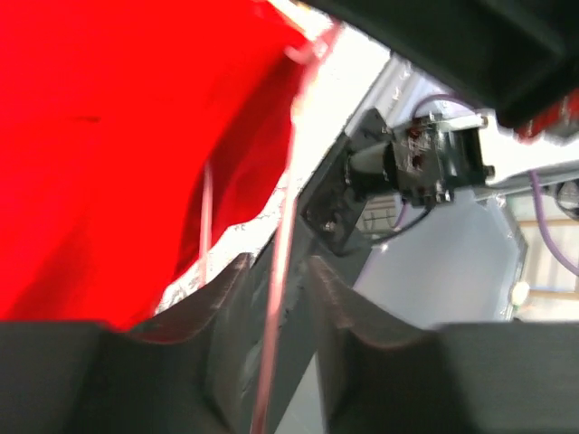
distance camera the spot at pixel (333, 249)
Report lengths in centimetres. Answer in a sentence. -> In camera coordinates, the spot at pixel (333, 249) has a depth of 40.4 centimetres.
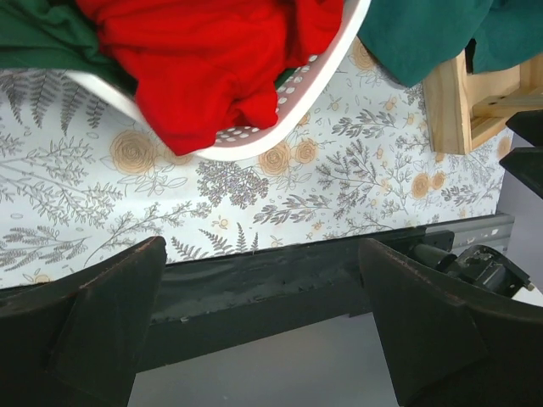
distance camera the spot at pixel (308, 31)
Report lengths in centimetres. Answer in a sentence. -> In camera coordinates, the spot at pixel (308, 31) has a depth of 25.0 centimetres.
